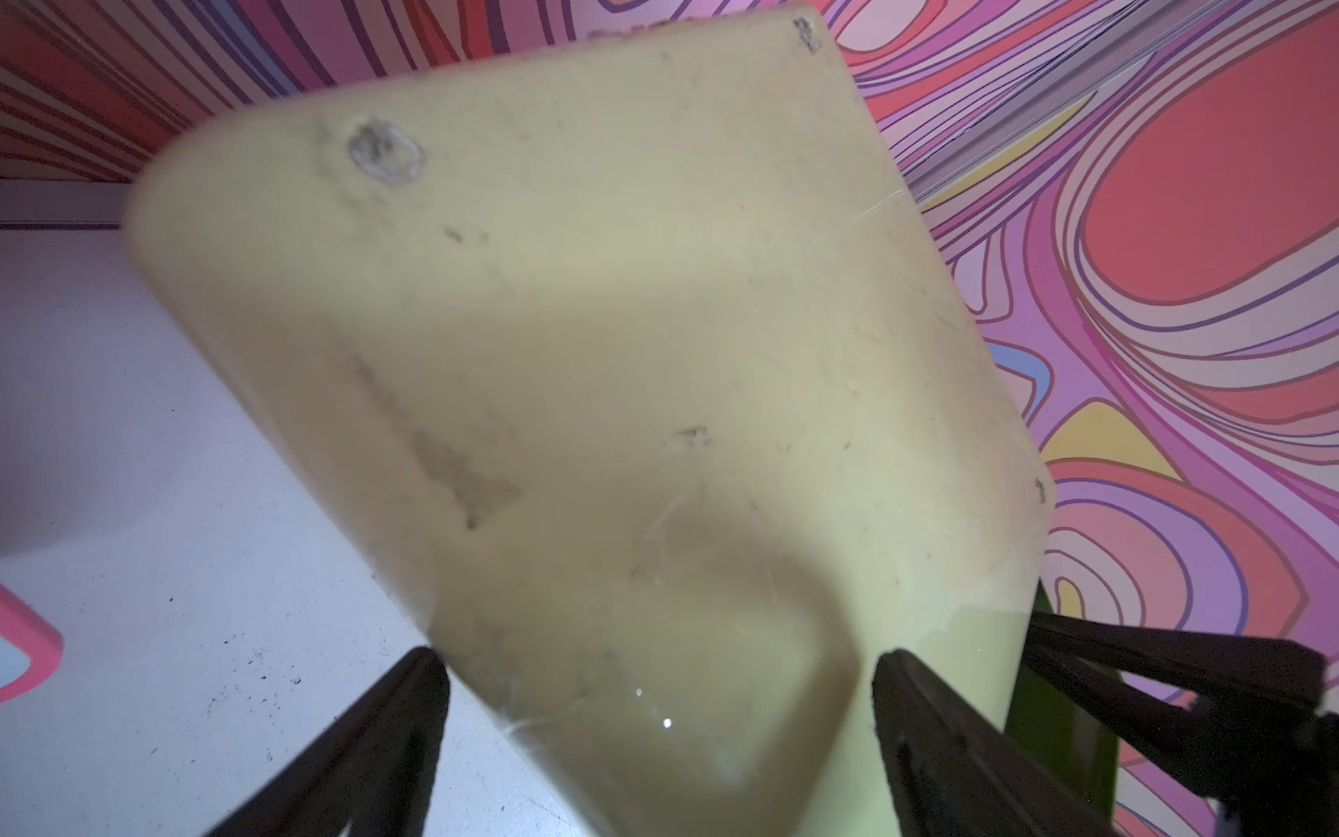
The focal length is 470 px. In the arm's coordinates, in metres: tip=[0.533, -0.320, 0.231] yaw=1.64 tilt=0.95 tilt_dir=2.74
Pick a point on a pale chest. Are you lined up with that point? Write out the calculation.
Pale chest: pixel (579, 327)
Where the gripper would land if lowered straight down: (670, 677)
Error right in the image: about -0.031 m
Error up in the image: about 0.056 m
Image right, in the arm's axes = (cos(yaw), sin(yaw)) = (cos(1.64), sin(1.64)) = (-0.069, 0.998)
Image up, in the arm's axes = (-sin(yaw), cos(yaw)) = (-0.998, -0.069)
Move = error right * image right + error up * image up = -0.031 * (-0.069, 0.998) + 0.056 * (-0.998, -0.069) = (-0.054, -0.035) m
Target = tip + move = (0.533, -0.320) + (-0.054, -0.035) = (0.479, -0.355) m
Distance to move = sqrt((-0.054)^2 + (-0.035)^2) = 0.064 m
Lined up (within 0.02 m)? 0.064 >= 0.02, so no
